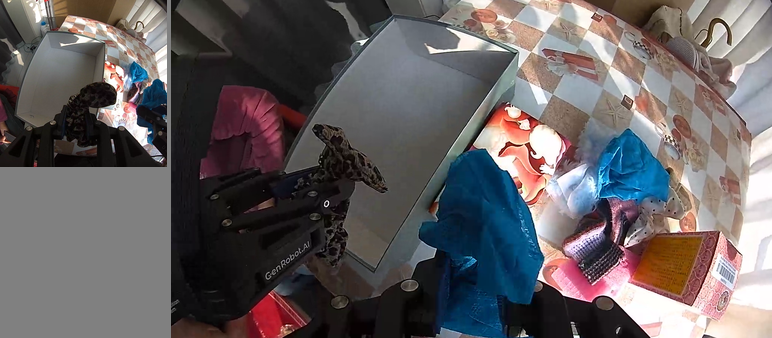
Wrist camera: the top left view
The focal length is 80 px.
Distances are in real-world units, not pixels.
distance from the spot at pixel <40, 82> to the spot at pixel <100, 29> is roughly 44cm
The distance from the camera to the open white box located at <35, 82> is 24cm.
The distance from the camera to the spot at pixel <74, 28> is 35cm.
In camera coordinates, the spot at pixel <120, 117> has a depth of 28cm.
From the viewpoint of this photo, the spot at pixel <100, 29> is 39cm away.
